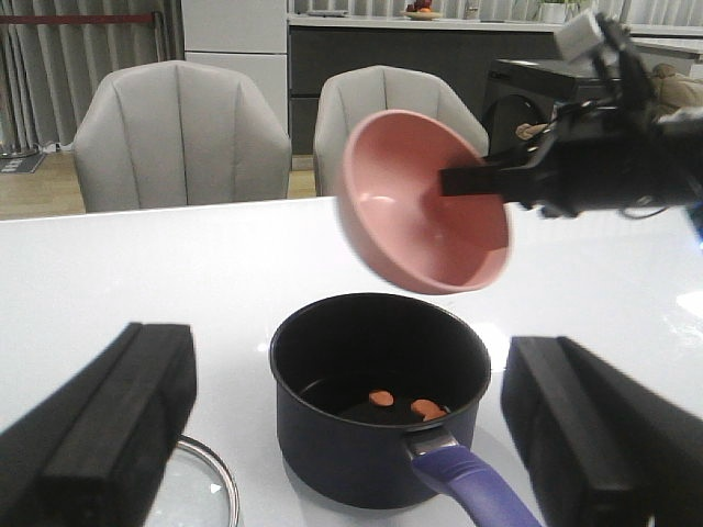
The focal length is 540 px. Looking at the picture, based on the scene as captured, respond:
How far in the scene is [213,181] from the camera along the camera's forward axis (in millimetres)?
1316

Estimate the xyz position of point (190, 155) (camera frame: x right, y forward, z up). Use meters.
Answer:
(-0.390, 1.300, 0.202)

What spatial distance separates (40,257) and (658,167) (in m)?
0.706

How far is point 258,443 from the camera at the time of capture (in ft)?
1.446

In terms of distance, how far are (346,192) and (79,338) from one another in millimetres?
376

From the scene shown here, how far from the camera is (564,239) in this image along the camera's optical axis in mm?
841

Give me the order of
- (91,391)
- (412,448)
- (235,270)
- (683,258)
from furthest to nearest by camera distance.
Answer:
(683,258)
(235,270)
(412,448)
(91,391)

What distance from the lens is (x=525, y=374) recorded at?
99 millimetres

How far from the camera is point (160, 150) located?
4.148ft

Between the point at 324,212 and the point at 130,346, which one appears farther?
the point at 324,212

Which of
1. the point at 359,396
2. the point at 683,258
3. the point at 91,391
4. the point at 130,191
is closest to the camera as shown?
the point at 91,391

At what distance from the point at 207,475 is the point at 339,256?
1.268 ft

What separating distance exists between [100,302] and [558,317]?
530 mm

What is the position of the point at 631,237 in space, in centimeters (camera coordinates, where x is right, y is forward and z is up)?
(44.3, 86.3, 0.2)

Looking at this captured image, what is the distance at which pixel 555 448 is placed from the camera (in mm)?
85

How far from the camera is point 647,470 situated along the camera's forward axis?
0.074 meters

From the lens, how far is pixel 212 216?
85.3 centimetres

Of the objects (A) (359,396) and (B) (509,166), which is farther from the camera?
(A) (359,396)

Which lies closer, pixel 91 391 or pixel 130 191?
pixel 91 391

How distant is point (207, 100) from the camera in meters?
1.279

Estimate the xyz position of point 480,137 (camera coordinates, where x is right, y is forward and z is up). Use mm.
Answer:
(323, 1360, 255)

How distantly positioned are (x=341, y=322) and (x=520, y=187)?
0.219 metres

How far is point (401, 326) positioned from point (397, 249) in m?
0.128
